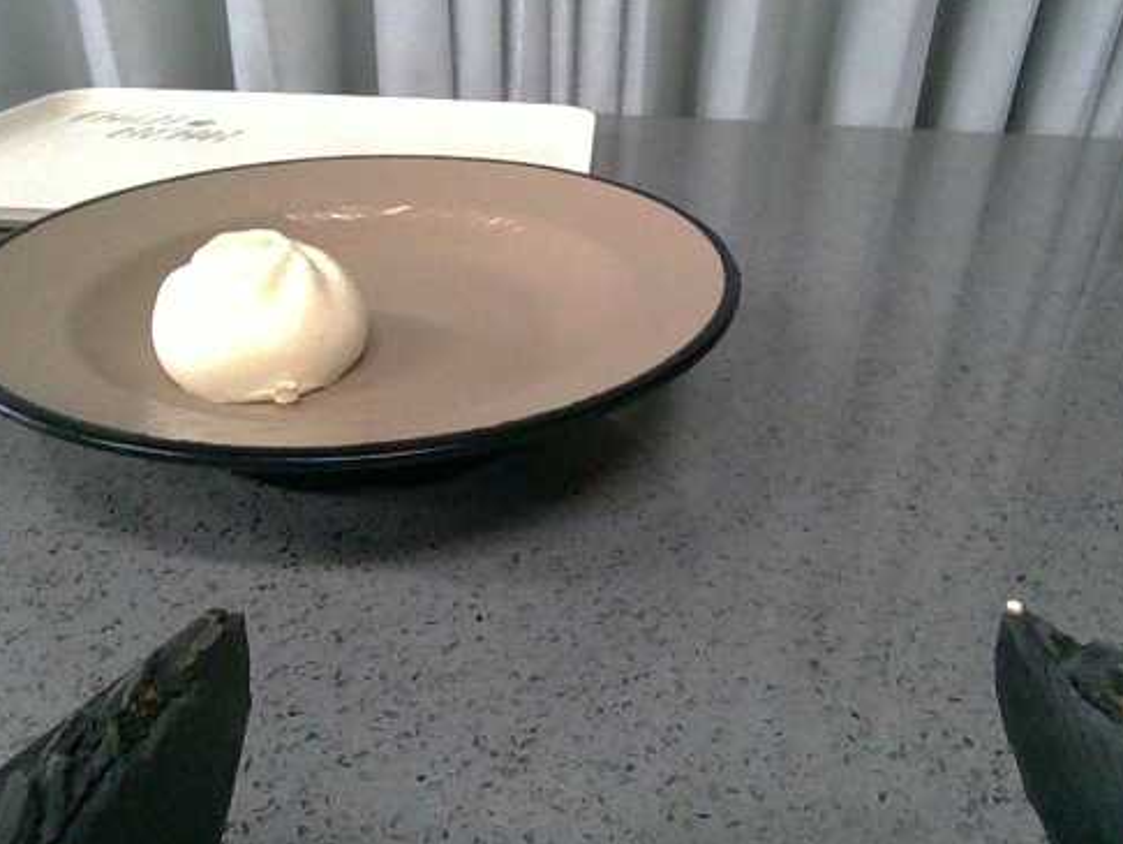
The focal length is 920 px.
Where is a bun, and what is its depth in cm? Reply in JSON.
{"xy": [259, 315], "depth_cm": 23.1}
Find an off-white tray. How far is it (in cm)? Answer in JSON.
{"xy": [65, 156], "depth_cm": 55.8}
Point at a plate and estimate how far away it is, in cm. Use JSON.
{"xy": [527, 271], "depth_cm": 31.8}
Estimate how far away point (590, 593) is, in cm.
21.6
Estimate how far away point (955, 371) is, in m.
0.324
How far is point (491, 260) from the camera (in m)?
0.327
